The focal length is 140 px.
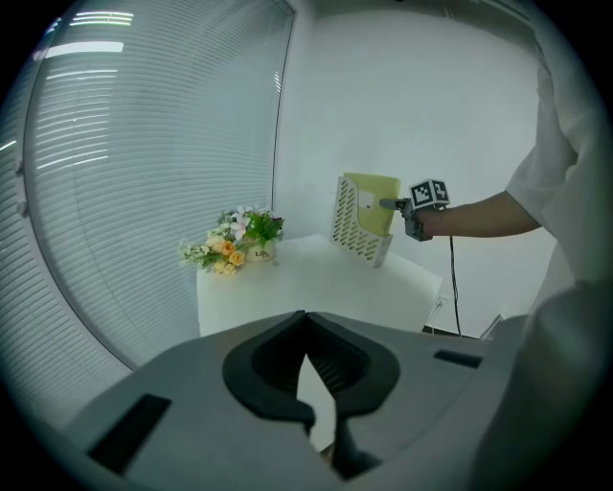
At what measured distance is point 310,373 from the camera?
0.655ft

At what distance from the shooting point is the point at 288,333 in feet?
0.270

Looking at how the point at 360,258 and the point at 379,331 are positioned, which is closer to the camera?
the point at 379,331

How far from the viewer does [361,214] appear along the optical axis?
0.544 metres

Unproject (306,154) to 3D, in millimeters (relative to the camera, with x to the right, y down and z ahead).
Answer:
(-6, -658, 975)

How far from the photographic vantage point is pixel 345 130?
800 mm

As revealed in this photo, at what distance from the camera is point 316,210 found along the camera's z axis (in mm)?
1031

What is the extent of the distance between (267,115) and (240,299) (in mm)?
941

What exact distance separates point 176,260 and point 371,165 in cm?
117.5

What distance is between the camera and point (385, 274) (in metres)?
0.492

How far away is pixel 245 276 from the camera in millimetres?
413

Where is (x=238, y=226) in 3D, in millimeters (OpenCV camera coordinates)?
(-201, -48, 396)

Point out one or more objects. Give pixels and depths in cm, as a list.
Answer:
- folder [374, 201]: 49.0 cm

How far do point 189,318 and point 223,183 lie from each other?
79.1cm

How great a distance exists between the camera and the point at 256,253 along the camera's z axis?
463mm

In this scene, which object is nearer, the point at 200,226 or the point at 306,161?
the point at 200,226

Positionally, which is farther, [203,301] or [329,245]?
[329,245]

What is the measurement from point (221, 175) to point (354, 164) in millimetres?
777
